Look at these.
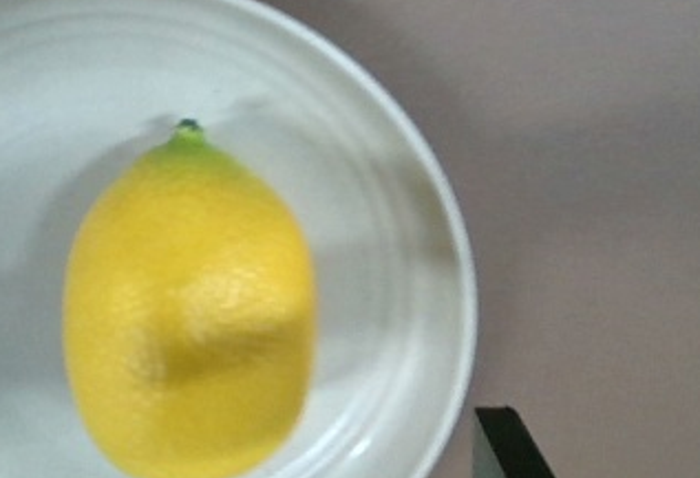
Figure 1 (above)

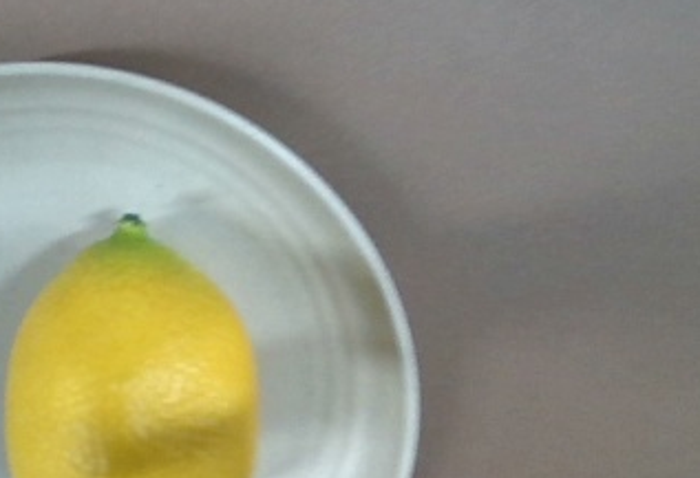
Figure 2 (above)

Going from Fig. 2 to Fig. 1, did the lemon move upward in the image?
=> yes
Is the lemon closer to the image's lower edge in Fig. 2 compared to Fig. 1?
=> yes
